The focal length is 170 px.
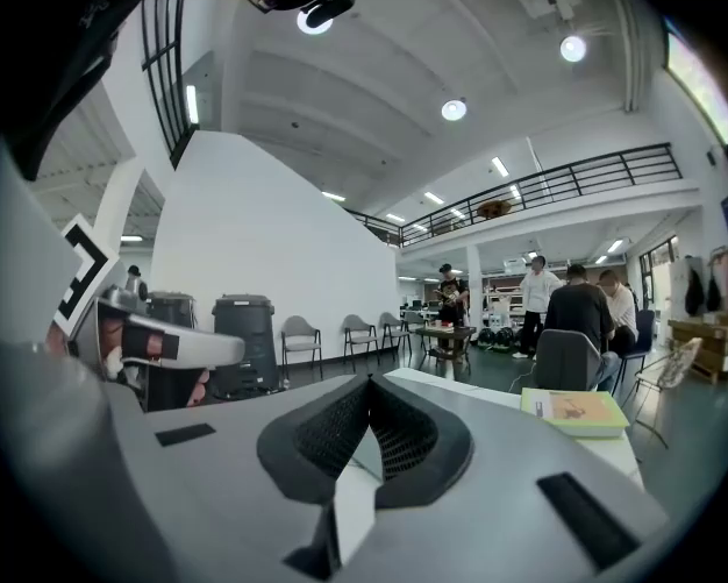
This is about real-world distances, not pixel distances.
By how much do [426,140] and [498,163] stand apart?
94.08 inches

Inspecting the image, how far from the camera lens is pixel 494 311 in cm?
340.2

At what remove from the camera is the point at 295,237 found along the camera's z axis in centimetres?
237.3

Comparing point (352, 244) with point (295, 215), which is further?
point (352, 244)

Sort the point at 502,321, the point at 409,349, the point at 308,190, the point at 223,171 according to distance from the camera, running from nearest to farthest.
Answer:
1. the point at 223,171
2. the point at 308,190
3. the point at 409,349
4. the point at 502,321

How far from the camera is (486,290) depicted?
3592 millimetres

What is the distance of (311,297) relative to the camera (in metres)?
2.47

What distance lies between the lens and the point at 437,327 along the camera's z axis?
2.16 m

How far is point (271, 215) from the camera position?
2168 millimetres

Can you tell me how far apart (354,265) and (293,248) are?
1.03 metres

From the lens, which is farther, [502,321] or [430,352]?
[502,321]

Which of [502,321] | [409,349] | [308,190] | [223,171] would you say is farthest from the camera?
[502,321]

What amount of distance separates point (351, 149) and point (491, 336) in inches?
249.94

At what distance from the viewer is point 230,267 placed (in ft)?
6.08

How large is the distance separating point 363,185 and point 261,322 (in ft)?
22.31

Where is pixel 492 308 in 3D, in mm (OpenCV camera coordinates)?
(2932, 407, 3457)

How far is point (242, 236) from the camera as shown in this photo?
1939 millimetres

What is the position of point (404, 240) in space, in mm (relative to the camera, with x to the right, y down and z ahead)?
(1376, -1763, 5802)

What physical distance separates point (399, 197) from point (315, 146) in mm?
3298

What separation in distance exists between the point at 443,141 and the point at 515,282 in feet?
14.75

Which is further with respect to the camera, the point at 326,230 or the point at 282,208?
the point at 326,230

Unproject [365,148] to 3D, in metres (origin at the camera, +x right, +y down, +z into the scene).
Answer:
(0.029, -4.531, 4.639)

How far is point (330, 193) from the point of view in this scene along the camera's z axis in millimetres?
6895
